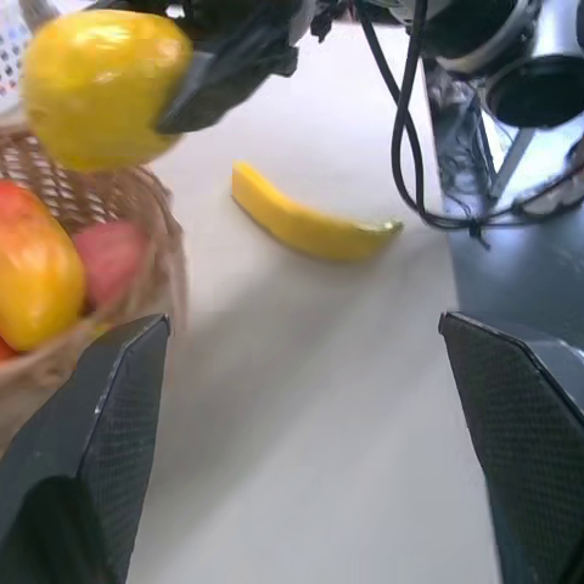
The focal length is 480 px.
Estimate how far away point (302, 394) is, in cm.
27.9
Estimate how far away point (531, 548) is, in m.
0.070
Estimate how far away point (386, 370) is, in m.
0.292
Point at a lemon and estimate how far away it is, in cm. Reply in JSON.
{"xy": [104, 69], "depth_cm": 14.5}
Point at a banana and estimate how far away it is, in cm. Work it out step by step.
Position in the image: (323, 236)
Endpoints: (232, 192), (381, 248)
Span in pixels = √((381 - 232)² + (248 - 192)²) = 159 px
Actual span ≈ 12.7 cm
Distance = focal length · actual span / span in pixels = 480 · 12.7 / 159 = 38.3 cm
